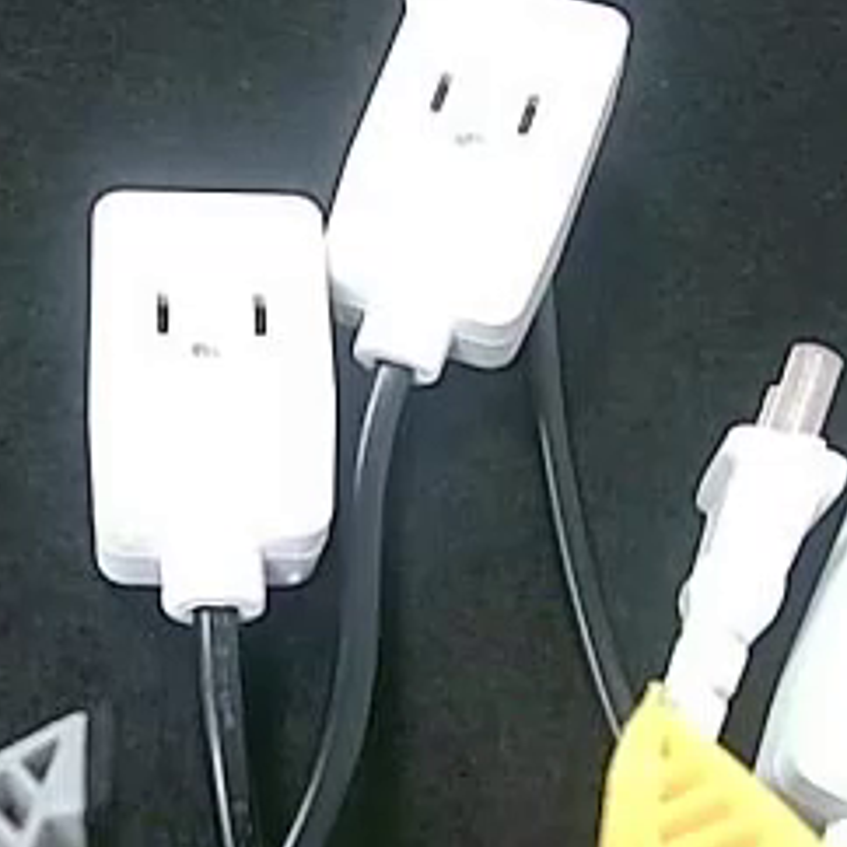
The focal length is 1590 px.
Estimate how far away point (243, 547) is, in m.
0.18
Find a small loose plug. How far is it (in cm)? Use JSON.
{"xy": [768, 481], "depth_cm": 19.0}
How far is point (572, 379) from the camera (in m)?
0.22
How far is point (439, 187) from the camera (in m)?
0.20
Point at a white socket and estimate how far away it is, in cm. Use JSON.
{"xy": [215, 386], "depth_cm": 19.0}
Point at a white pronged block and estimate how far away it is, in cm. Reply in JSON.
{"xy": [481, 145], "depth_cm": 20.6}
